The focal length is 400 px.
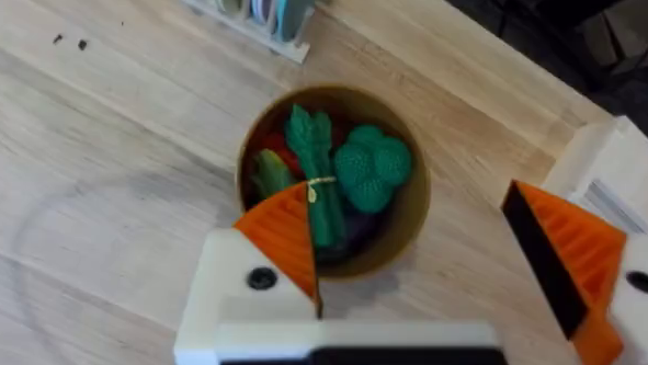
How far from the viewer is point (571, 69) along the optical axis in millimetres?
1479

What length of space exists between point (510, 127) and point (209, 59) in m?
0.315

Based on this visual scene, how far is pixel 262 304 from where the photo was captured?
0.108m

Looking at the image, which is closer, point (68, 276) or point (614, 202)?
point (68, 276)

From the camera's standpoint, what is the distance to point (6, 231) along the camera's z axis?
0.304m

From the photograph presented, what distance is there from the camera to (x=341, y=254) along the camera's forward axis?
33.1cm

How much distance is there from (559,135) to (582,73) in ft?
4.177

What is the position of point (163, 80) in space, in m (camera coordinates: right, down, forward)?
(-0.140, -0.089, 0.345)

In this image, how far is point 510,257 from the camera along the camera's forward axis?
413 millimetres

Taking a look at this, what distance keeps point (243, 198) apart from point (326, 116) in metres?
0.089

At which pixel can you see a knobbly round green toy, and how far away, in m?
(373, 169), 0.282 m

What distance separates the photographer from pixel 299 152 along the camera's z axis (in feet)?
0.946

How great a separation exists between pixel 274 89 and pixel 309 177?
0.122m

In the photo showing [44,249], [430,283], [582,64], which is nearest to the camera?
[44,249]

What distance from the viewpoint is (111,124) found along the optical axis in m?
0.331

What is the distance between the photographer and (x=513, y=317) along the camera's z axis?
1.333 feet

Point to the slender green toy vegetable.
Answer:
(316, 169)

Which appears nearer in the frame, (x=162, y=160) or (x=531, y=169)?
(x=162, y=160)

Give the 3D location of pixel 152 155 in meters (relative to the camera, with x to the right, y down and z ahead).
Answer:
(-0.145, -0.023, 0.337)
